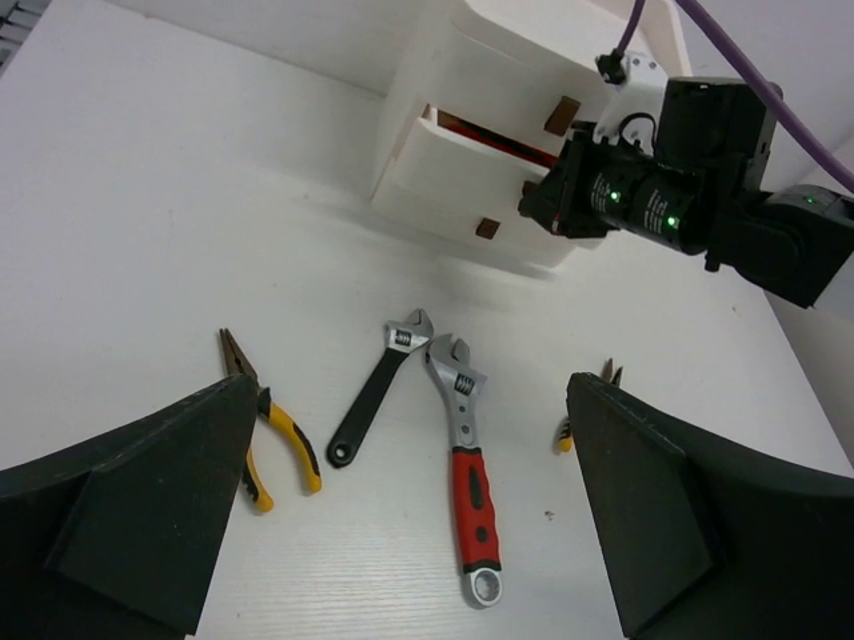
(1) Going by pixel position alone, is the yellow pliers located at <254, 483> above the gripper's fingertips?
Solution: no
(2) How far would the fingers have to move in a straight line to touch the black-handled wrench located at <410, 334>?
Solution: 37.7 cm
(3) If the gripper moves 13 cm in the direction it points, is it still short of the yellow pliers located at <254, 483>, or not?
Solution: no
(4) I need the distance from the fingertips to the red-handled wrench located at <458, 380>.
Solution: 37.1 cm
